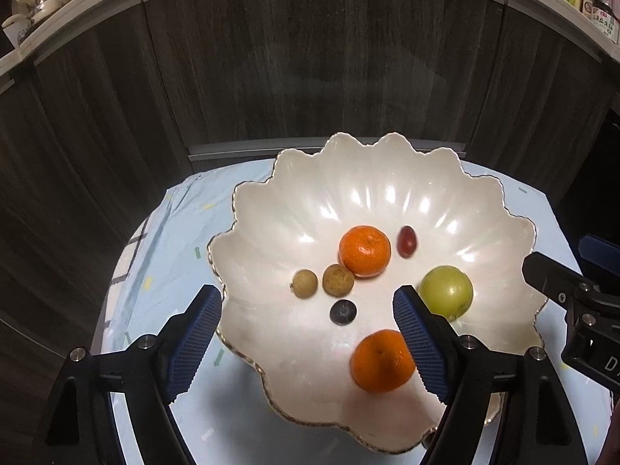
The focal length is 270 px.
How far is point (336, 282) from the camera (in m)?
0.21
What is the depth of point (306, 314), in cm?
21.4
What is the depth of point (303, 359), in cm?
18.1
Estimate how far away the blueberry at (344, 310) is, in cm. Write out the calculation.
Actual span: about 2.3 cm
Endpoints: (333, 322), (353, 302)
Span in the image = sqrt((353 - 333)^2 + (322 - 302)^2) = 28 px
Distance from the camera = focal length * actual span / span in the image = 270 * 2.3 / 28 = 22.2 cm
